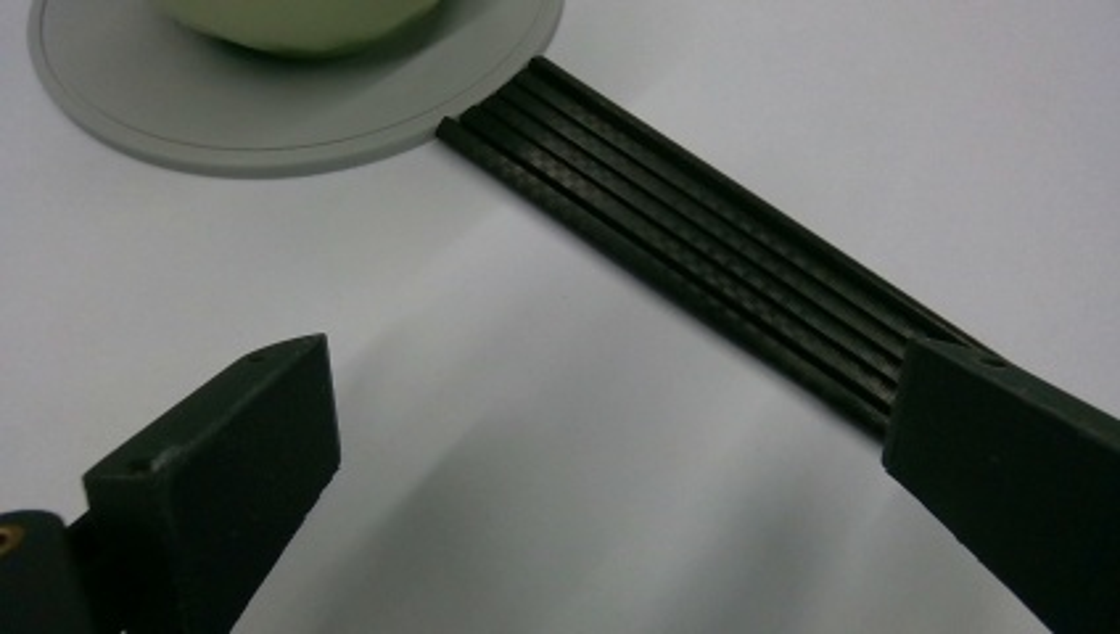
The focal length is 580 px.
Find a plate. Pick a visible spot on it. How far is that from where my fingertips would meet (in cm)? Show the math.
Where the fingertips would meet: pixel (609, 355), depth ≈ 11.4 cm
Plate: pixel (262, 120), depth ≈ 14.9 cm
Forward = object depth − fingertip depth = 14.9 − 11.4 = 3.5 cm
Right of the fingertips ≈ -8.7 cm
Down from the fingertips ≈ -5.9 cm
Total distance = √(forward² + right² + down²) = √(3.5² + (-8.7)² + (-5.9)²) = 11.1 cm
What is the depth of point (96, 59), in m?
0.158
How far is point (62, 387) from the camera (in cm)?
12.0
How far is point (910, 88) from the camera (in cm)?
16.6
